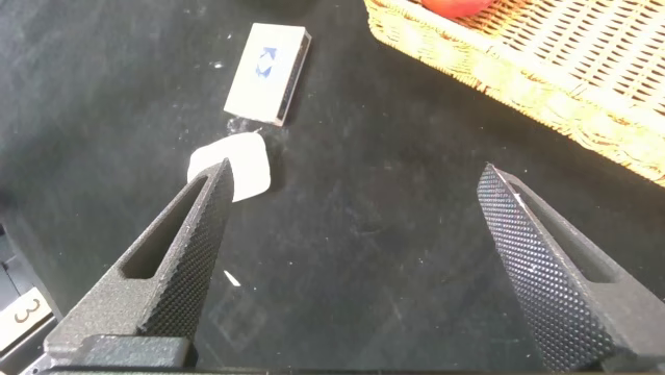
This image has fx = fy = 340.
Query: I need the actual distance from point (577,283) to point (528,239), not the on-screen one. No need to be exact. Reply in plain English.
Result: It's about 0.02 meters.
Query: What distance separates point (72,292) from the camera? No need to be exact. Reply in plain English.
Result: Depth: 0.40 meters.
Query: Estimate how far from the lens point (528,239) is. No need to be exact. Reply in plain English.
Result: About 0.10 meters.
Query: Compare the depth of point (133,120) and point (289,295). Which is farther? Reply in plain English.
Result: Point (133,120) is deeper.
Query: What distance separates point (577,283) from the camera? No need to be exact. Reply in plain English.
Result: 0.08 meters.
